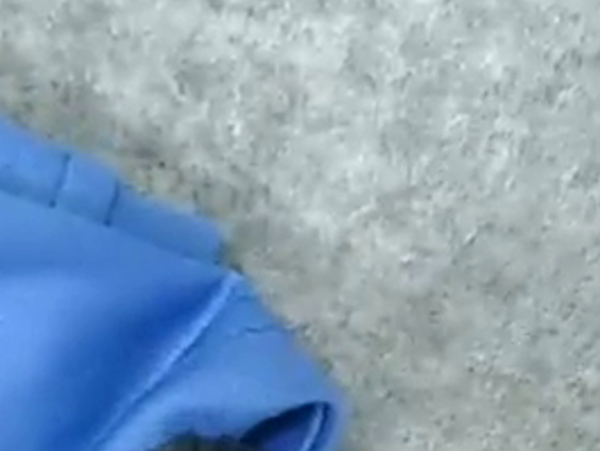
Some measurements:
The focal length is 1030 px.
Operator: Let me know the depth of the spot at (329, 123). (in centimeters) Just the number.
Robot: 14.5
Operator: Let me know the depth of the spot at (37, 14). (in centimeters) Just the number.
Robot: 14.0
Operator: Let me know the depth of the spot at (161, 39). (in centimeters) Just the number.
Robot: 14.1
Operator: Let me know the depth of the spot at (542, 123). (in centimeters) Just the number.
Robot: 14.8
